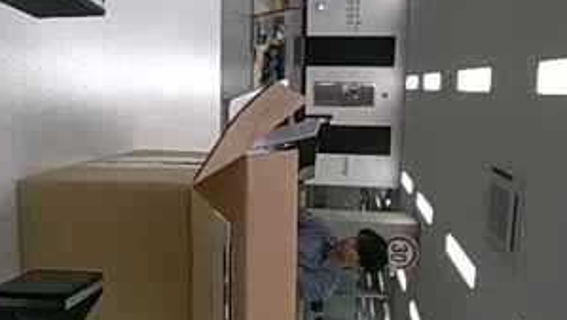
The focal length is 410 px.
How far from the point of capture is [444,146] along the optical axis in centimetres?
619.5

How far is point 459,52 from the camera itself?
5.52 m

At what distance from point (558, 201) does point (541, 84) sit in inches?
39.31

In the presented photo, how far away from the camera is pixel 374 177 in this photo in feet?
32.50

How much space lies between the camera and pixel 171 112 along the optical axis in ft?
1.68

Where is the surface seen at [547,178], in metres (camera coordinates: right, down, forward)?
(2.160, 0.155, 3.299)

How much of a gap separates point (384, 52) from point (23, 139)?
31.591 ft

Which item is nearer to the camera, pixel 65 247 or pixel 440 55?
pixel 65 247

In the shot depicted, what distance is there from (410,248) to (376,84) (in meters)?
5.11

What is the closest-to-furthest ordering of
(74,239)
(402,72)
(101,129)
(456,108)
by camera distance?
(74,239) < (101,129) < (456,108) < (402,72)

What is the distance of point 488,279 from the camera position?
451.8cm

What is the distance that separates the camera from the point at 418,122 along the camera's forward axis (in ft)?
26.57

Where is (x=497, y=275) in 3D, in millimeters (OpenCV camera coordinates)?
(2235, 1207, 4255)

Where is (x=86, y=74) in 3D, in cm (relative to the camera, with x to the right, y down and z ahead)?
(-17.3, -7.5, 35.9)

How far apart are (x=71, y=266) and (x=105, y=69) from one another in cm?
18.2

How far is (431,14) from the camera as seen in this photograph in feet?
23.05

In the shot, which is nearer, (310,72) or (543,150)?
(543,150)

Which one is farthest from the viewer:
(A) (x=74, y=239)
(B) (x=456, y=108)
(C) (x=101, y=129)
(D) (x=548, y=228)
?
(B) (x=456, y=108)

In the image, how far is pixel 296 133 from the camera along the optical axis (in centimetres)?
126.0

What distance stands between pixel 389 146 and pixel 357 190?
4.338 feet

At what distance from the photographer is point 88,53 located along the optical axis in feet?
1.18

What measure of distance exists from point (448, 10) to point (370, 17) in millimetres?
3241

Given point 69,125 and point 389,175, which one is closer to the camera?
point 69,125
